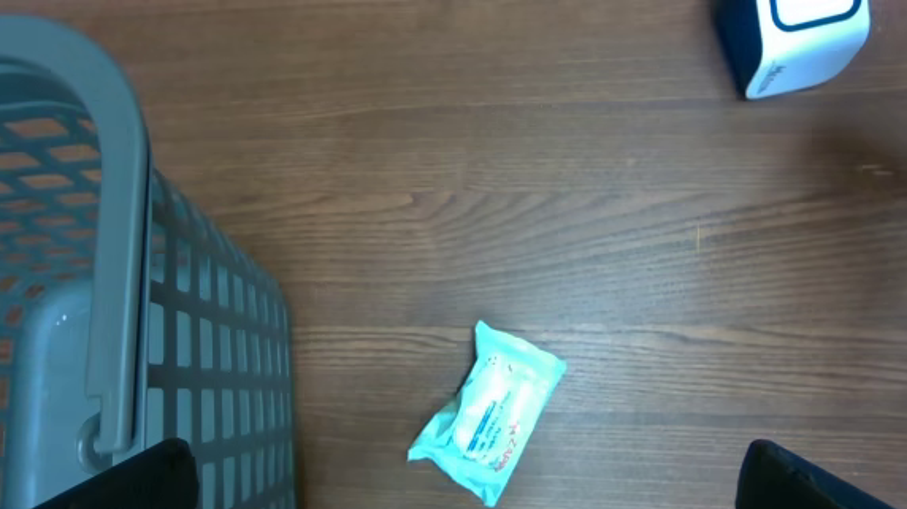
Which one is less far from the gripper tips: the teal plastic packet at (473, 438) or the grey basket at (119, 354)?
the grey basket
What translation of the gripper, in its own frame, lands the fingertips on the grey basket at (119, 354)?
left 0.111 m, down 0.022 m, forward 0.070 m
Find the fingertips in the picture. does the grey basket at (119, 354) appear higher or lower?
higher
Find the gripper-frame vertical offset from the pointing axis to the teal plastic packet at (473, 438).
down 0.208 m
